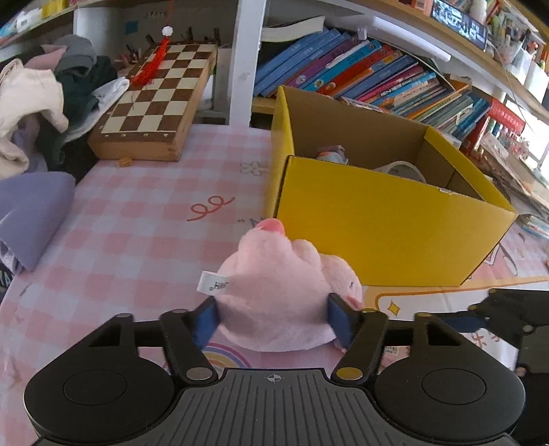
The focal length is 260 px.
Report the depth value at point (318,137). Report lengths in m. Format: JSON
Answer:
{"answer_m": 0.335}
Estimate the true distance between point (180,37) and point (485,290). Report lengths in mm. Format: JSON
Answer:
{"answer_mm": 854}
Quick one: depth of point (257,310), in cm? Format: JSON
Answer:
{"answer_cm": 12.7}
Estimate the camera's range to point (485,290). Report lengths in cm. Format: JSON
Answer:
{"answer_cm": 25.0}
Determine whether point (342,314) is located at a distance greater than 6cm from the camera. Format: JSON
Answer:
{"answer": true}
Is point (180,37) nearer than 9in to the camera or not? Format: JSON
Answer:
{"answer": false}
